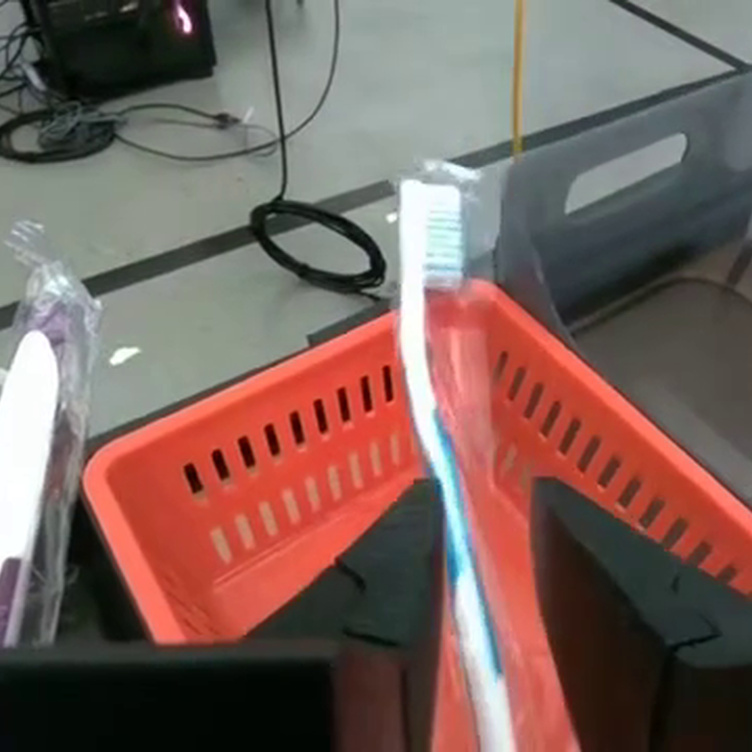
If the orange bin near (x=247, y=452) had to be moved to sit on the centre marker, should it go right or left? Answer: right
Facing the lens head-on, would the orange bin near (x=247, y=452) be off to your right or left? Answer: right
